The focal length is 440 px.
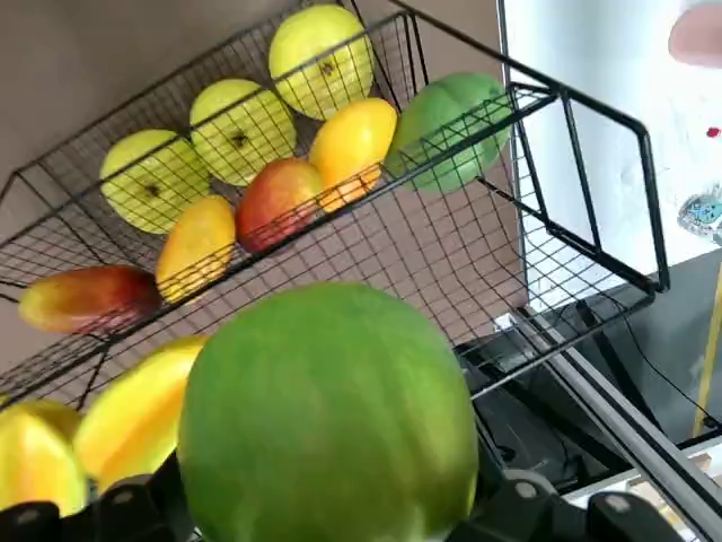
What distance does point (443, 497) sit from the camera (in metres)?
0.098

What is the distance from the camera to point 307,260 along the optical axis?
2.015ft

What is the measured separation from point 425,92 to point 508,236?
1.268 feet

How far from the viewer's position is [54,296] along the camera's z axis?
1.154 feet

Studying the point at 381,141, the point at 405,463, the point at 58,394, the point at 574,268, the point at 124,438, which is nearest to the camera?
the point at 405,463

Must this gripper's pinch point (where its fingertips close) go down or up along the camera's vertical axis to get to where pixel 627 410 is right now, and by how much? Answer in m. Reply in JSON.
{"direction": "down", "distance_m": 0.119}

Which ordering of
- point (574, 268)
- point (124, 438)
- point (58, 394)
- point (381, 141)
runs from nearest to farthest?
1. point (124, 438)
2. point (381, 141)
3. point (58, 394)
4. point (574, 268)

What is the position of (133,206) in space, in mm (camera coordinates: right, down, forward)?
(-240, -70, 456)

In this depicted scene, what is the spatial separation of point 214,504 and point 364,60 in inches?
17.04

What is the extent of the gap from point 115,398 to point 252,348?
0.521 feet

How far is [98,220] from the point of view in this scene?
531mm

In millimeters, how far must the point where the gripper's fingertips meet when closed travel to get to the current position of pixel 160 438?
126

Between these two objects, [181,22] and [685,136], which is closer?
[181,22]

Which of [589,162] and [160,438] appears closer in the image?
[160,438]

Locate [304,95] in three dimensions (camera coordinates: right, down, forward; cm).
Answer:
(-5.9, -17.9, 44.0)

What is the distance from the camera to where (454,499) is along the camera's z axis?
0.100 metres

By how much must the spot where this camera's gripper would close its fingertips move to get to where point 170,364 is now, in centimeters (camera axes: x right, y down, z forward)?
(-8.8, -0.8, 6.5)

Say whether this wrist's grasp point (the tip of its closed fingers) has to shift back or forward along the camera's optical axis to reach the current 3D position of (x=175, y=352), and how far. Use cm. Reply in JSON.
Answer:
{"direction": "forward", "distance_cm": 6.6}

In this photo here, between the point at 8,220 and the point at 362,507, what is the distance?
602mm

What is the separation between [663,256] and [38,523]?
9.03 inches

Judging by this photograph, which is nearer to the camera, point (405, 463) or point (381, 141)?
point (405, 463)

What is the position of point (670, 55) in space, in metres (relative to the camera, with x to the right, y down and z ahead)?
(0.421, -0.297, 0.593)

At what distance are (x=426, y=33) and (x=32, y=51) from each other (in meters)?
0.424

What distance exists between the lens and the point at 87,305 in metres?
0.363

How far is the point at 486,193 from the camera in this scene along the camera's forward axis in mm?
628

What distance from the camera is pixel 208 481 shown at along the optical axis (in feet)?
0.325

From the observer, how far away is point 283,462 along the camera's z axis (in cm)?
9.2
